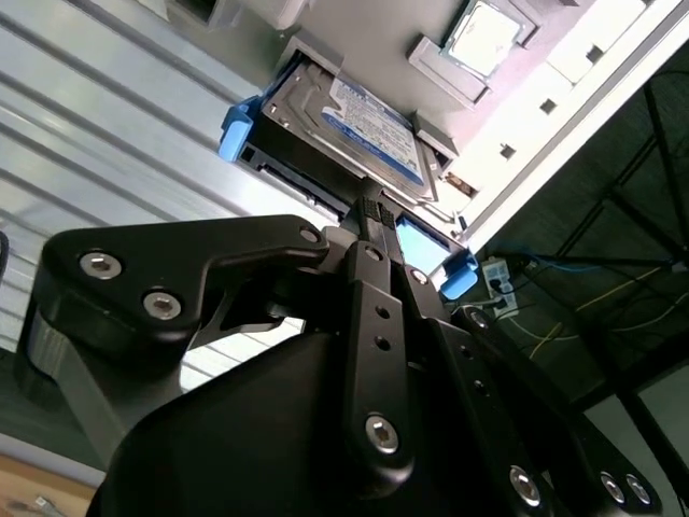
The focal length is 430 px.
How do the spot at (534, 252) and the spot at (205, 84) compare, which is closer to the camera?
The nearer one is the spot at (205, 84).
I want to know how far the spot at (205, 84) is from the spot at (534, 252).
My estimate is 1198 mm.
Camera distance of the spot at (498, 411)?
The spot at (498, 411) sits about 80 mm away.
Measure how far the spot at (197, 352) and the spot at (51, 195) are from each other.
~201 mm
